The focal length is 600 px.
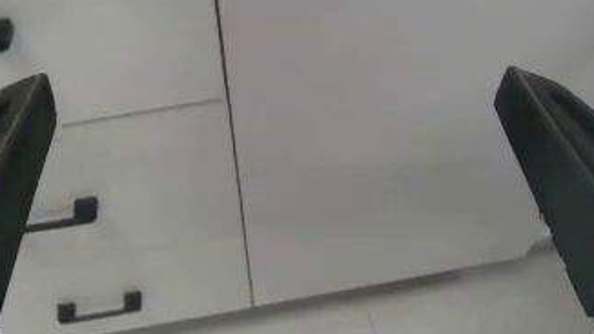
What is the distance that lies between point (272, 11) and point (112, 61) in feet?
0.401

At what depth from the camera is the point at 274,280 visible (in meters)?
0.806

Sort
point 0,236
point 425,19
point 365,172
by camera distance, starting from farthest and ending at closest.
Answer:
point 365,172
point 425,19
point 0,236

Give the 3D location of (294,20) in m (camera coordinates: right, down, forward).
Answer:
(-0.003, -0.107, 0.437)

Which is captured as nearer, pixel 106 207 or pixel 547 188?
pixel 547 188

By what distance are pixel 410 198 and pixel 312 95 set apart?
24.2 centimetres

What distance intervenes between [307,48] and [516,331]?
26.86 inches

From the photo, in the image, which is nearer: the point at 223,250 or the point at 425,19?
the point at 425,19

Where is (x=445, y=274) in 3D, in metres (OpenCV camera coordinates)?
(0.233, 0.170, 1.006)

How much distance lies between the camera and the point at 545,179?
4.61 inches

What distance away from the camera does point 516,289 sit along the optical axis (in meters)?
0.997

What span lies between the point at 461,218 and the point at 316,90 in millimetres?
352

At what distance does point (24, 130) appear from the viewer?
4.28 inches

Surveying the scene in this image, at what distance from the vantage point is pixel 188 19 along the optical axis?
41.1 centimetres

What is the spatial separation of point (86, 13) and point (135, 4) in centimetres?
3.4

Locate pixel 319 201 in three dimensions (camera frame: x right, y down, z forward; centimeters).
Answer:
(2.3, 3.7, 66.1)

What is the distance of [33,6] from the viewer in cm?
37.1

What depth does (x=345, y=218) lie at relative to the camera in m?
0.707

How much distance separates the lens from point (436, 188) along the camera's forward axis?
0.697 meters

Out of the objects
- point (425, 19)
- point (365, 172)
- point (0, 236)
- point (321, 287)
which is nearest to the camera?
point (0, 236)

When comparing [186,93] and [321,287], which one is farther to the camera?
[321,287]

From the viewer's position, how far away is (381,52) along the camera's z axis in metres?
0.487

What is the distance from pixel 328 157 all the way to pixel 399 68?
126 mm
